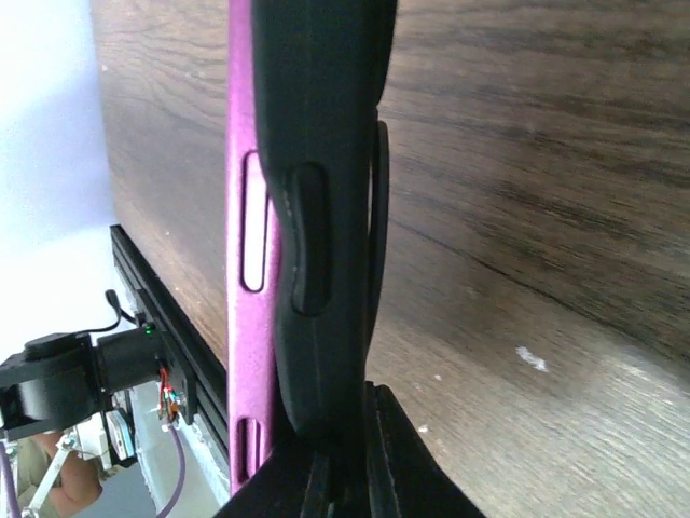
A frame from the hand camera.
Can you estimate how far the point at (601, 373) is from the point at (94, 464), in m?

1.625 meters

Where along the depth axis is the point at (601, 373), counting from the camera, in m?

That's 0.104 meters.

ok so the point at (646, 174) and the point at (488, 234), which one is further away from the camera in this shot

The point at (488, 234), I'd say.

